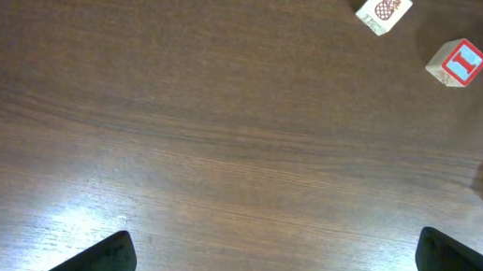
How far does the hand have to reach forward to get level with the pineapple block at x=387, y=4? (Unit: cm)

20.2

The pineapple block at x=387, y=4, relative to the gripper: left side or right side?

right

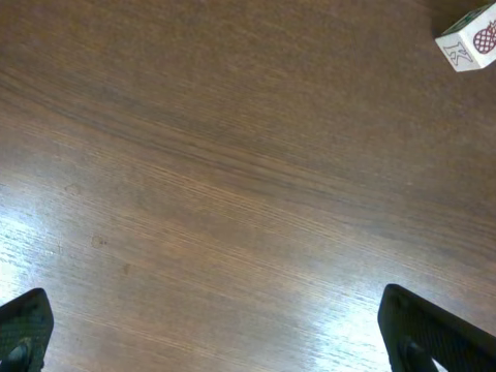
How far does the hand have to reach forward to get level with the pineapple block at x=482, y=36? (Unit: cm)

16.6

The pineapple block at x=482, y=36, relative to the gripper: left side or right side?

right

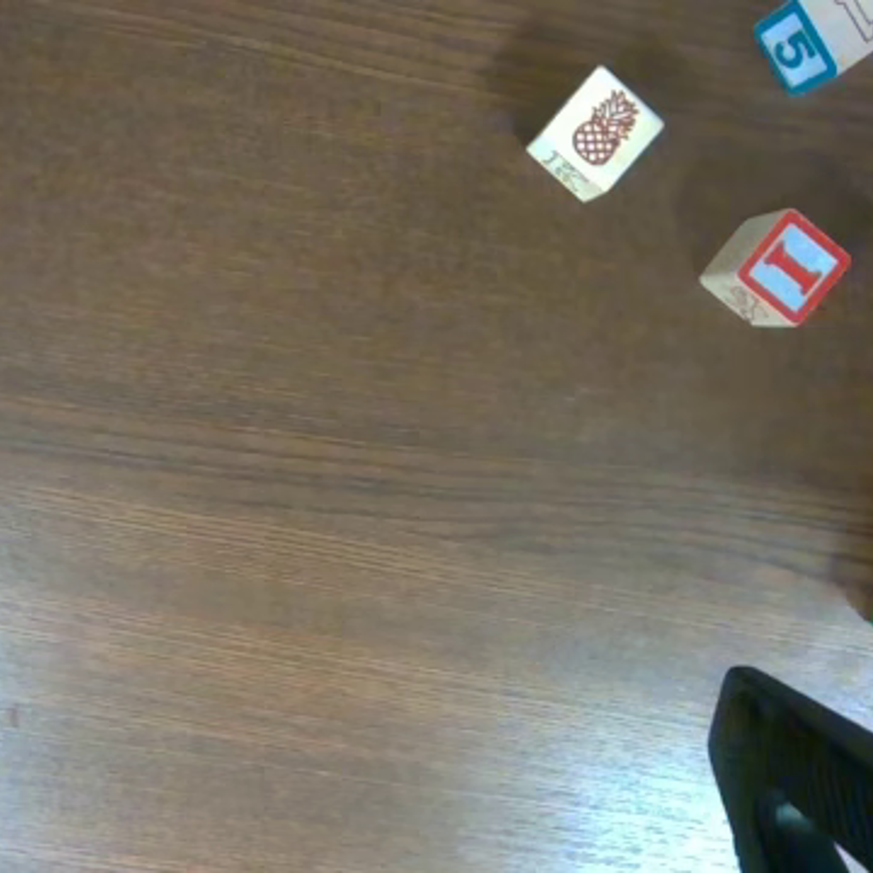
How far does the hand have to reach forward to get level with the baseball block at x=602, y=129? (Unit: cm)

21.4

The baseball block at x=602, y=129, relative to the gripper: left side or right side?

right

